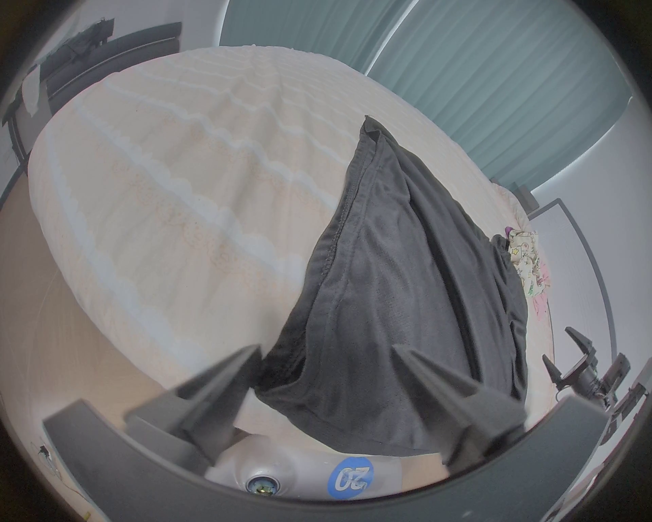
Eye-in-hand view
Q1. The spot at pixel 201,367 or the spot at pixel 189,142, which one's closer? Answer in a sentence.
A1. In this photo, of the spot at pixel 189,142 and the spot at pixel 201,367, the one closer to the camera is the spot at pixel 201,367.

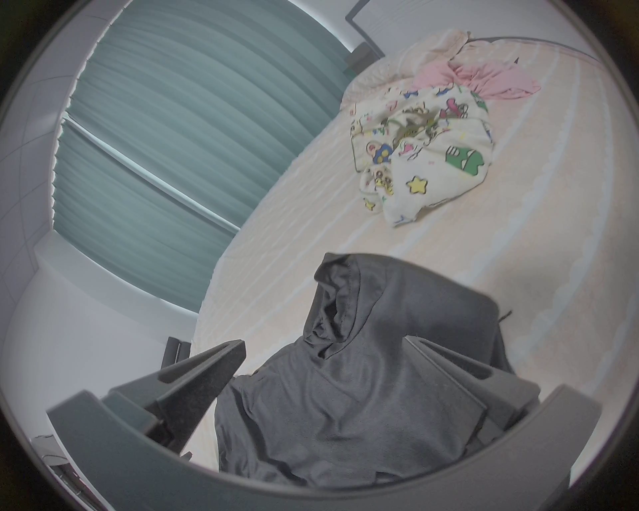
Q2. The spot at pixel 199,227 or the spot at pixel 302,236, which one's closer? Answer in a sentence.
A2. In this photo, of the spot at pixel 302,236 and the spot at pixel 199,227, the one closer to the camera is the spot at pixel 302,236.

